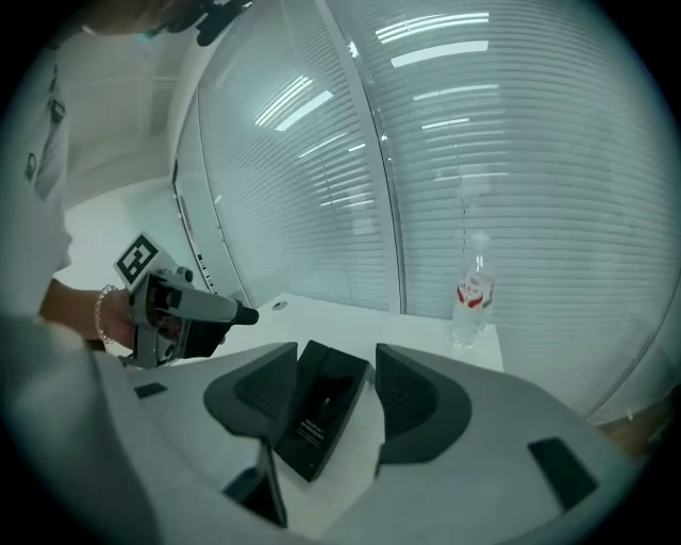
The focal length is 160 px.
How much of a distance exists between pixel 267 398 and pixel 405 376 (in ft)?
0.22

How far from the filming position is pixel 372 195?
1.176ft

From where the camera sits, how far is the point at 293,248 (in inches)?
22.00

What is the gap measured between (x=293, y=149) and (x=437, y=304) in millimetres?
588

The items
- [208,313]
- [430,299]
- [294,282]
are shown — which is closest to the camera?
[208,313]

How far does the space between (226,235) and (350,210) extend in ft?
2.45

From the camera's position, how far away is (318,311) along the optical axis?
0.52 meters

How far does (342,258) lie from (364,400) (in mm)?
362

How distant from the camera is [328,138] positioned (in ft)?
1.12

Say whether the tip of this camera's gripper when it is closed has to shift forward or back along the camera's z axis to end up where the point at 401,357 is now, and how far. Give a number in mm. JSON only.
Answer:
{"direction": "back", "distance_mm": 37}

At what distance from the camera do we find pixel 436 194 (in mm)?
281

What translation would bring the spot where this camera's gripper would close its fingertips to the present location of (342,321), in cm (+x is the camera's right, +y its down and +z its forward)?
(1.0, 9.8, 33.9)

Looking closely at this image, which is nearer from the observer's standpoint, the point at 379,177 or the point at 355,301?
the point at 379,177

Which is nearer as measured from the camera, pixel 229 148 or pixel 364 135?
pixel 364 135

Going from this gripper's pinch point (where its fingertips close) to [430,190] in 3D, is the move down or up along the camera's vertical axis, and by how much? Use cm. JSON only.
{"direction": "up", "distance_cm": 21.5}

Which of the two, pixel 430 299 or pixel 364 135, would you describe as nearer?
pixel 364 135

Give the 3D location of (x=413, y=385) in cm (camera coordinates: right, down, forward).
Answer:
(3.1, 4.9, 5.6)

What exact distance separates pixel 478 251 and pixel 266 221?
64.3 centimetres

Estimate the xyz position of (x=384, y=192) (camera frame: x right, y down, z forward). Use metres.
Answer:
(0.098, -0.172, 0.333)

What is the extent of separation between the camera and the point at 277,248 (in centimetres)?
59.9

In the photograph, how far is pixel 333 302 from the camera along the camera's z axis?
543mm

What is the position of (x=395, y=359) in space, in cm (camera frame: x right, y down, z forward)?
(2.6, 4.4, 7.0)

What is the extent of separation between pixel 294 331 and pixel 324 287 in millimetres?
183

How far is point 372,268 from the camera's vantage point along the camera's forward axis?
0.44m

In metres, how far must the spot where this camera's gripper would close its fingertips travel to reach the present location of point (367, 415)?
0.22

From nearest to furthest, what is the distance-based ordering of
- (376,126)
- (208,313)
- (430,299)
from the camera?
1. (208,313)
2. (376,126)
3. (430,299)

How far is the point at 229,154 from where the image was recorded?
0.53 m
